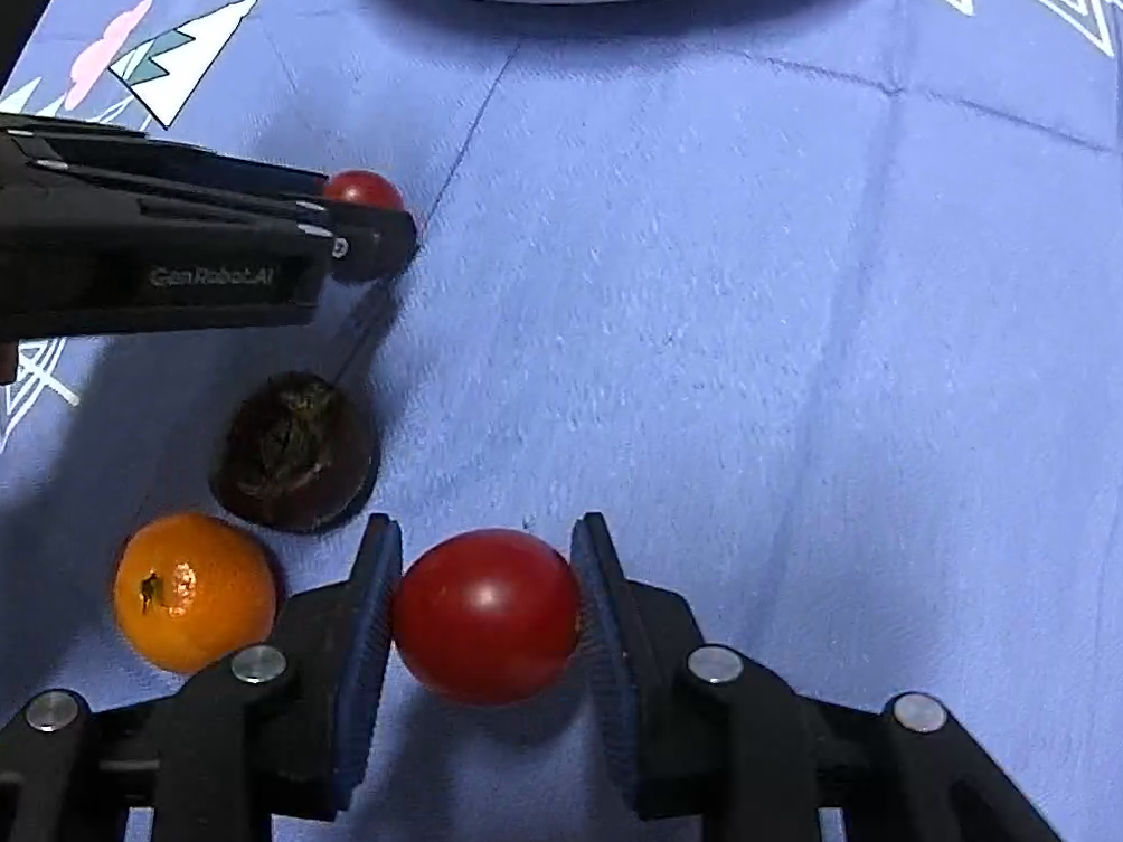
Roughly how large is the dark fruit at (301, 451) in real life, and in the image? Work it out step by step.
Real span ≈ 4.2 cm
Endpoints: (272, 530), (328, 382)
Apparent span = √((328 − 272)² + (530 − 382)²) = 158 px
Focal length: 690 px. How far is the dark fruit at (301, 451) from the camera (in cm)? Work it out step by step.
Depth = focal length × real span ÷ apparent span = 690 × 4.2 ÷ 158 = 18.3 cm
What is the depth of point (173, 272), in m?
0.104
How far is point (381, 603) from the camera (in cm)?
10.0
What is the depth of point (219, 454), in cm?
18.2
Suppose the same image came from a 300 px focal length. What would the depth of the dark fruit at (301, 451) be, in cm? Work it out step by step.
Depth = focal length × real span ÷ apparent span = 300 × 4.2 ÷ 158 = 8.0 cm
